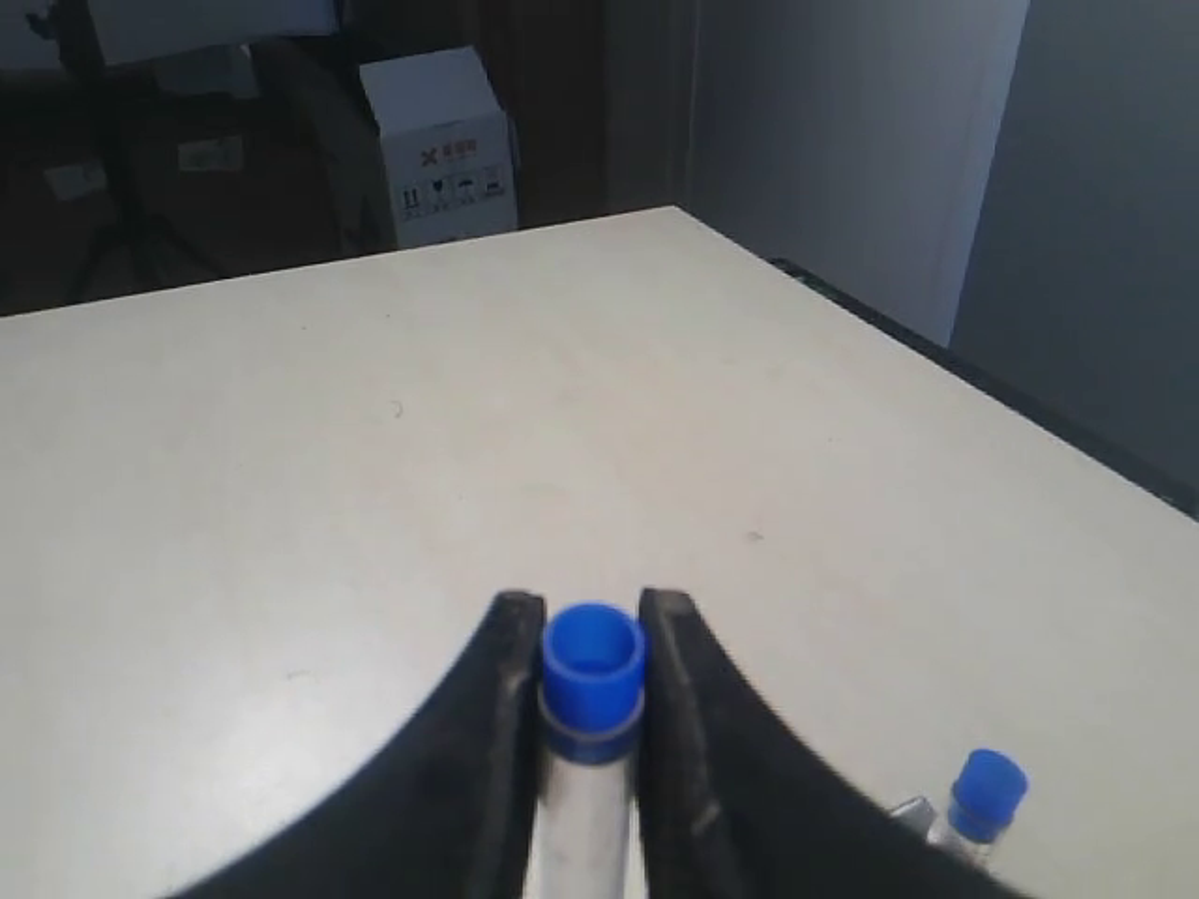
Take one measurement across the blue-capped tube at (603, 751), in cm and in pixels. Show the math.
Real size ≈ 1.0 cm
Edge pixels: (545, 749), (635, 753)
Size in pixels = √((635 - 545)² + (753 - 749)²) = 90 px
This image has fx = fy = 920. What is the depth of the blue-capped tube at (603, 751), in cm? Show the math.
Depth = focal length × real size / size in pixels = 920 × 1.0 / 90 = 10.2 cm
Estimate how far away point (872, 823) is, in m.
0.070
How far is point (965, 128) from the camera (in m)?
0.921
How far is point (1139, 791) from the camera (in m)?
0.318
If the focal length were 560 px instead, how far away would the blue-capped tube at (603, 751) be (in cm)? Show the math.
Depth = focal length × real size / size in pixels = 560 × 1.0 / 90 = 6.2 cm
